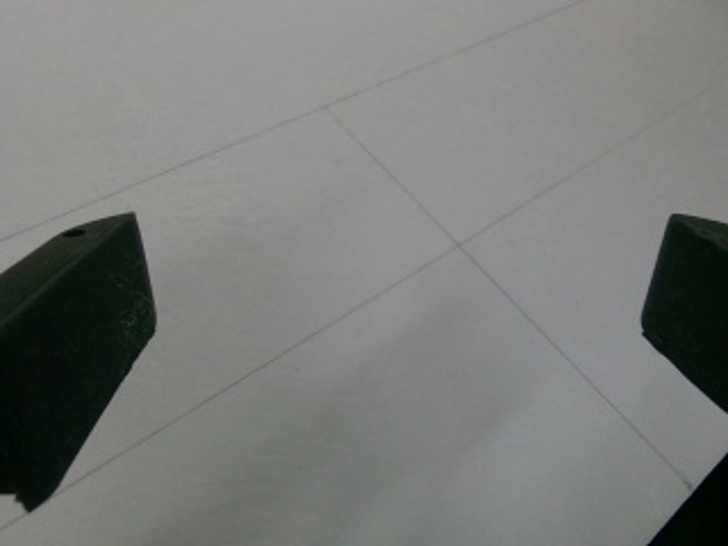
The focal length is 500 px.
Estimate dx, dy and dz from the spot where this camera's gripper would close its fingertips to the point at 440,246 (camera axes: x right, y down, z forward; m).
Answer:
(0.024, -0.006, 0.083)

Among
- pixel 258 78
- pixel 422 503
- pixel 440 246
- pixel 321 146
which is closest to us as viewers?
pixel 422 503

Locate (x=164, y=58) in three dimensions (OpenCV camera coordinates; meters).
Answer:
(-0.096, -0.103, 0.236)

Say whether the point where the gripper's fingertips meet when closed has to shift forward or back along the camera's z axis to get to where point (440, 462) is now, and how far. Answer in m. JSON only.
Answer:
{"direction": "forward", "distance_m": 0.040}

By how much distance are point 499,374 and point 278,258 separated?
88 millimetres

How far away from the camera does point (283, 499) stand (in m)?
0.139

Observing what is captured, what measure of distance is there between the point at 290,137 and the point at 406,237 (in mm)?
70

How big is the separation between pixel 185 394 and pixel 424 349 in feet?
0.256

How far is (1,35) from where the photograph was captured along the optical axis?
0.234 meters

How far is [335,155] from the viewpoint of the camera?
21.1 cm

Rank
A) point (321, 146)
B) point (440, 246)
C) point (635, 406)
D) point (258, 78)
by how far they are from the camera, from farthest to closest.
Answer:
point (258, 78)
point (321, 146)
point (440, 246)
point (635, 406)

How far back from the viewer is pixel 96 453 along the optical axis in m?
0.141

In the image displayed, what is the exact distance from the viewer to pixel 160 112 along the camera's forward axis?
0.217 m

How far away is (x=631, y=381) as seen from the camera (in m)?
0.168

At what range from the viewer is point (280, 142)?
0.699ft

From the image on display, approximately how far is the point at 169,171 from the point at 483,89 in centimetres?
15.3

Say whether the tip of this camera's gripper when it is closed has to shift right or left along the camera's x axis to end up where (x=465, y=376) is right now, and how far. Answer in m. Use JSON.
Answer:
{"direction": "right", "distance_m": 0.028}

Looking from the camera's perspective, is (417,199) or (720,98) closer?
(417,199)

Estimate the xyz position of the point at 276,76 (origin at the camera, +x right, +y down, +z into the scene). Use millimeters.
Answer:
(-42, -94, 236)

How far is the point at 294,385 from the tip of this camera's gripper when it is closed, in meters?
0.069

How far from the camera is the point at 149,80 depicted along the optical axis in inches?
8.94

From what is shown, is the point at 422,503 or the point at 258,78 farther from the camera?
the point at 258,78

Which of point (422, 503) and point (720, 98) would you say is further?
point (720, 98)

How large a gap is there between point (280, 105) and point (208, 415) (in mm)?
142

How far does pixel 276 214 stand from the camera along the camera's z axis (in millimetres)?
192

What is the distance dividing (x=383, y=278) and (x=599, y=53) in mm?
192

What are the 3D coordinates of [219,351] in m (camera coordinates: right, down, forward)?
(-0.047, 0.026, 0.161)
